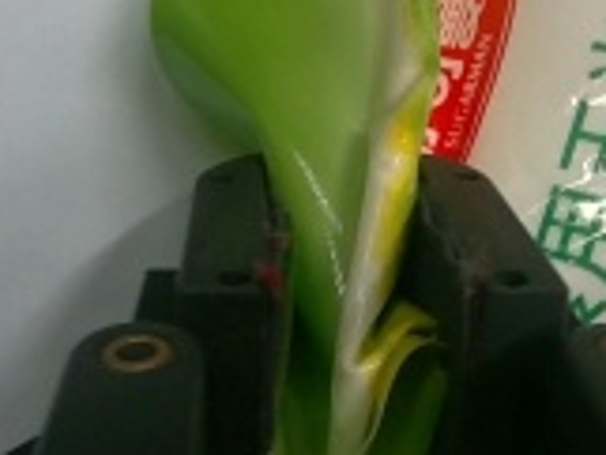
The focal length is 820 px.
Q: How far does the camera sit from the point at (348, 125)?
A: roughly 8.8 cm
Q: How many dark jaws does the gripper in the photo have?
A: The gripper has two dark jaws.
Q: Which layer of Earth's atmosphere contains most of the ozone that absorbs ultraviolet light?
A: The stratosphere contains most of the ozone.
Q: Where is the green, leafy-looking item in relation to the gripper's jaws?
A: It is between the two jaws.
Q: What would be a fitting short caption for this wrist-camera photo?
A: Gripper holding something green and leafy
